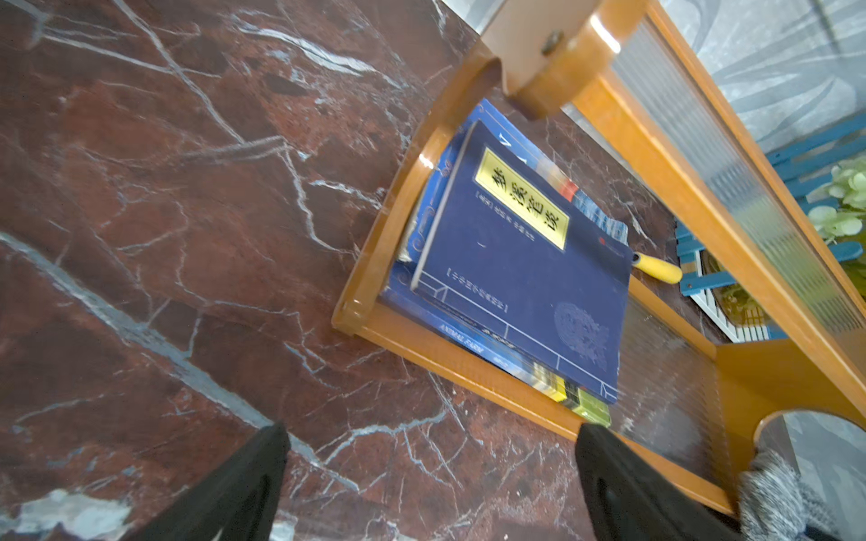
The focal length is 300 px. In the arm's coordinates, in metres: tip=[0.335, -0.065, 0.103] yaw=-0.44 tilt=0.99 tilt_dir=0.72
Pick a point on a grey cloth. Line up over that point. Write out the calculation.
Grey cloth: pixel (780, 504)
Where the gripper would land: (342, 426)
Gap right in the picture ≈ 0.441 m
Gap up in the picture ≈ -0.077 m
Picture right, in the arm's axes = (cos(yaw), sin(yaw)) = (cos(-0.44), sin(-0.44)) = (0.905, -0.426)
Picture up, in the arm's axes = (-sin(yaw), cos(yaw)) = (0.426, 0.905)
Move = gap right × picture right + gap up × picture up = 0.441 × (0.905, -0.426) + (-0.077) × (0.426, 0.905) = (0.366, -0.258) m
Goal = tip + move = (0.335, -0.065) + (0.366, -0.258) = (0.701, -0.323) m
Length of the move = √(0.366² + (-0.258)²) = 0.448 m
Already lined up (within 0.02 m)? 0.448 ≥ 0.02, so no
